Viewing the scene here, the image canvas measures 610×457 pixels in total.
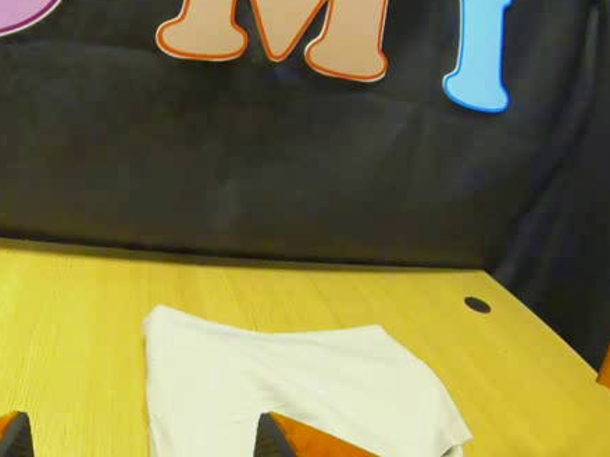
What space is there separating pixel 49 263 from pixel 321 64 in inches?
18.64

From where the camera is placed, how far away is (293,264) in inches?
27.94

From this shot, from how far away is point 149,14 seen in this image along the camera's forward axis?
413 mm

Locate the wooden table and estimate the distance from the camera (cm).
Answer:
[40,336], 41.0 cm

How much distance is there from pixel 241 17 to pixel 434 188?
388mm

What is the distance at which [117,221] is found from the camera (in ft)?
1.791

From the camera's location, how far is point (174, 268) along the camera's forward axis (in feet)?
2.006

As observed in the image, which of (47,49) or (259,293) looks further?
(259,293)

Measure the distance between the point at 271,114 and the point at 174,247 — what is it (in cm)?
25.1

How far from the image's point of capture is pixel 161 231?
575 mm

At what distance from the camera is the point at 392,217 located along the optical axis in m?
0.668

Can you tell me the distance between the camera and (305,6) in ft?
1.554

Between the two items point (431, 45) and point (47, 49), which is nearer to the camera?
point (47, 49)

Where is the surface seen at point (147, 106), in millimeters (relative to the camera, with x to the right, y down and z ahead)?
(-174, -163, 474)

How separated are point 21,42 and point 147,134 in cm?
19.6

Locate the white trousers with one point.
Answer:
[298, 411]

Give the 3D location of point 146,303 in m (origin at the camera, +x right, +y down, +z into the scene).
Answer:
(-0.196, 0.109, 0.526)

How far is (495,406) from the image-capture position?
491 mm

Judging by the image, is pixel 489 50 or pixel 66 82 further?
pixel 489 50
